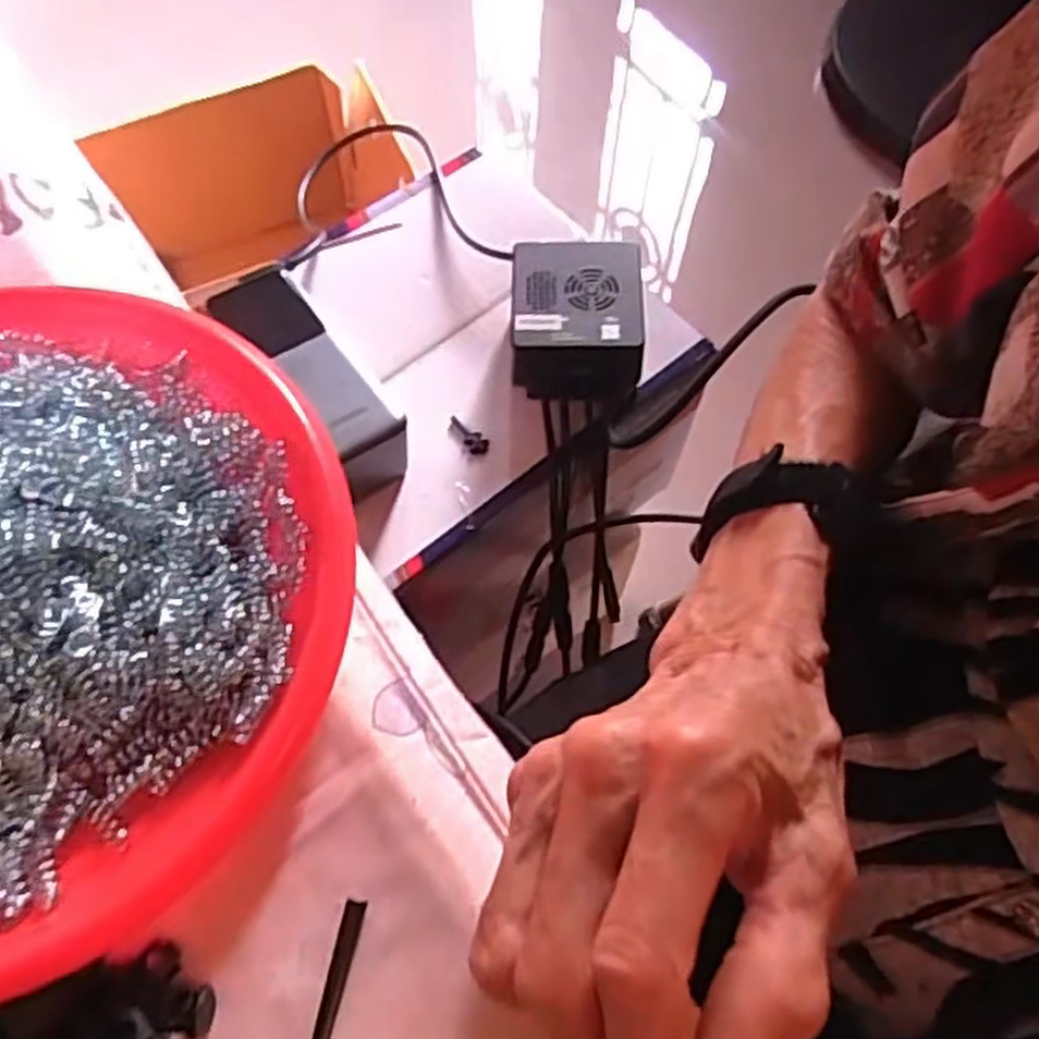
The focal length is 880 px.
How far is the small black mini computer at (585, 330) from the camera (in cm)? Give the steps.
Endpoints: (577, 241), (577, 400)
Real size ≈ 9.2 cm
Size in pixels = 400 − 241 = 159 px
Depth = focal length × real size / size in pixels = 880 × 9.2 / 159 = 50.9 cm
